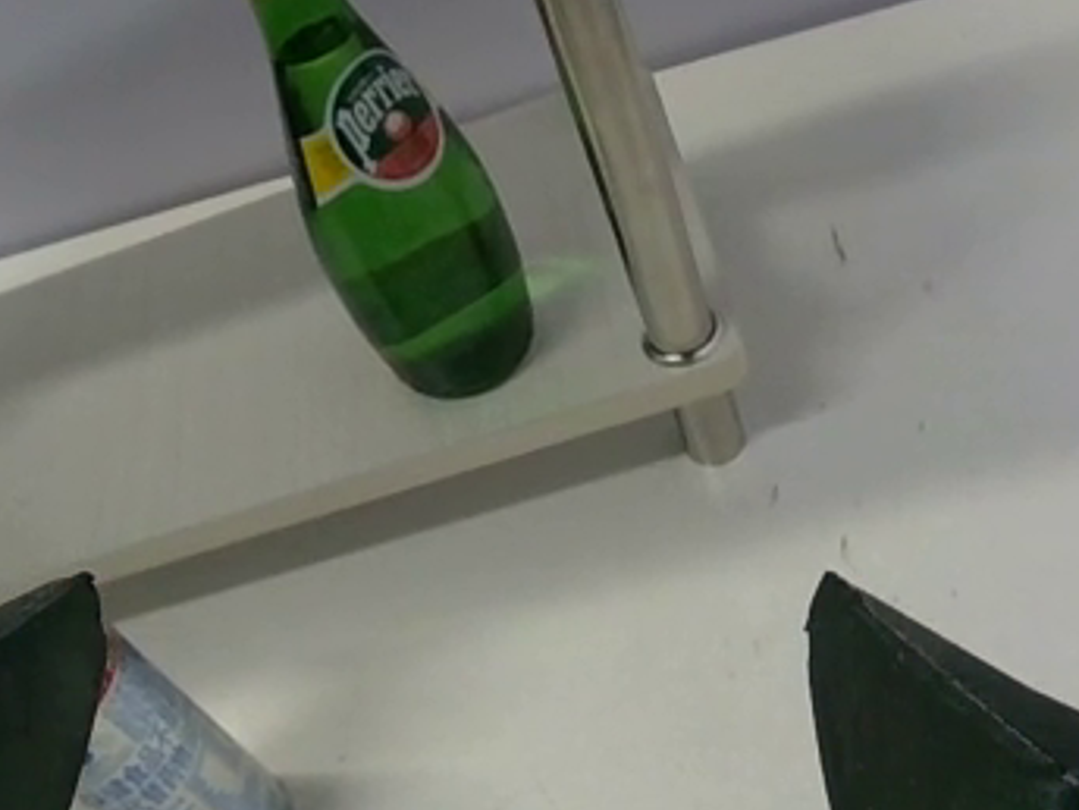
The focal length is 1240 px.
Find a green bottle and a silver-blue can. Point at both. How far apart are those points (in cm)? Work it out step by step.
Green bottle: pixel (415, 246), depth ≈ 41.8 cm
Silver-blue can: pixel (170, 789), depth ≈ 39.2 cm
Difference across the image ≈ 19.3 cm
Depth difference = 41.8 - 39.2 = 2.6 cm
Straight-line distance = √(difference across the image² + depth difference²) = √(19.3² + 2.6²) = 19.5 cm
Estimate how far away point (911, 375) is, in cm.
49.2
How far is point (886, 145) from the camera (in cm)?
57.4
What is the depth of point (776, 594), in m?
0.45
